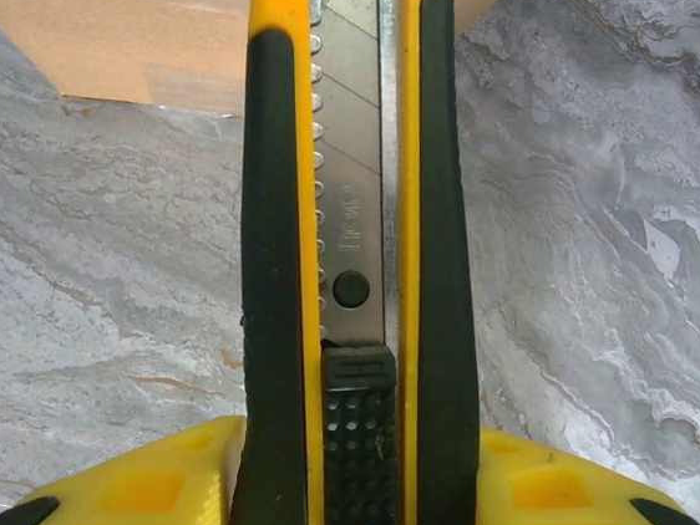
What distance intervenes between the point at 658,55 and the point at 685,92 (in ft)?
0.093

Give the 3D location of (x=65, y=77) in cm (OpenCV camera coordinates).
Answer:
(-10.9, -7.1, 18.1)

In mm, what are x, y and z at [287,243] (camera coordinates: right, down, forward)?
(-9, -3, 70)

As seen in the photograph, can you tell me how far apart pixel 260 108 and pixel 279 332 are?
1.29 inches

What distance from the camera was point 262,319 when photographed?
70mm

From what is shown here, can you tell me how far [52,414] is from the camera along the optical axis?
0.670ft

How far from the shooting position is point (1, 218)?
0.200 m

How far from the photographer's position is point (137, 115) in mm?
214

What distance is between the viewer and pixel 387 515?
0.256 ft

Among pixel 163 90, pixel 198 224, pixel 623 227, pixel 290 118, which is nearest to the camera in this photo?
pixel 290 118

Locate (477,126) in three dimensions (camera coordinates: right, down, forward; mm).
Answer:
(67, -72, 256)

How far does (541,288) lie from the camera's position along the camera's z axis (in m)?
0.265

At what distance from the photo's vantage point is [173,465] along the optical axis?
0.073 m

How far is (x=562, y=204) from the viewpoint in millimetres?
269

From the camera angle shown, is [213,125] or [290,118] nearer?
[290,118]

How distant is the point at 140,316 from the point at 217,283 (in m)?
0.037

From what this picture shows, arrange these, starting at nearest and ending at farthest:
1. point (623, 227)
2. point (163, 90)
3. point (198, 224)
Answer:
point (163, 90) → point (198, 224) → point (623, 227)

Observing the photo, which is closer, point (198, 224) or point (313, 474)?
point (313, 474)

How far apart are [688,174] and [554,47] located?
112 mm

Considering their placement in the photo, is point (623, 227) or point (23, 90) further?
point (623, 227)

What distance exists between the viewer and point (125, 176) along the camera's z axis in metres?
0.212

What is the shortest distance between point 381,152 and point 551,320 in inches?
8.70
